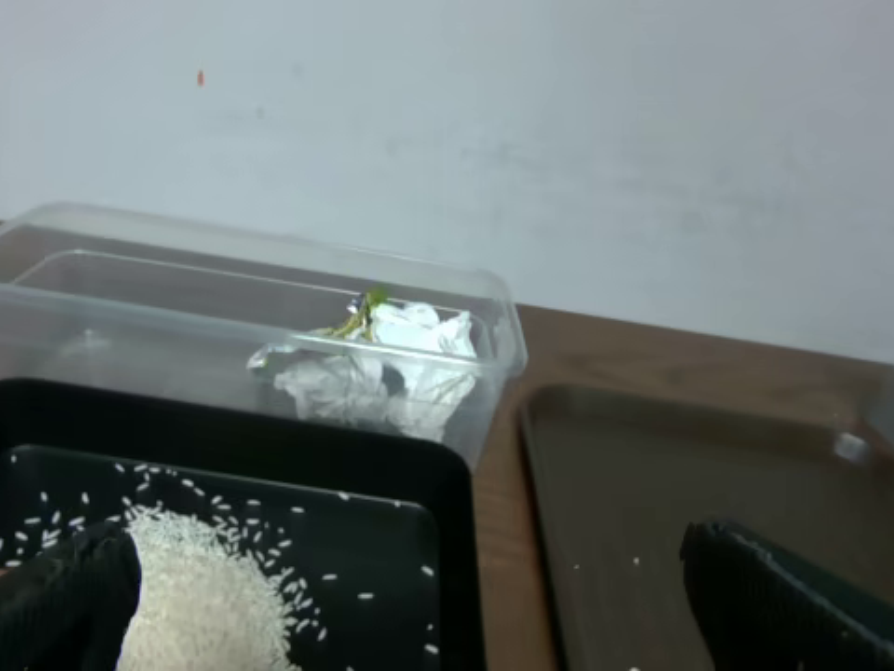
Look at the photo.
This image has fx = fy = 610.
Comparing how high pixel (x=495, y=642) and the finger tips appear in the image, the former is lower.
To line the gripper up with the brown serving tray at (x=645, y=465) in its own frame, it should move 16.9 centimetres to the right and 19.7 centimetres down.
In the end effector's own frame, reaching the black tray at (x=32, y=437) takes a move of 21.3 centimetres to the left, 12.9 centimetres down and 21.0 centimetres forward.
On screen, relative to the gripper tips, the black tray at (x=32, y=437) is higher.
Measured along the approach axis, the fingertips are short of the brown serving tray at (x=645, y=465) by 27.3 centimetres.
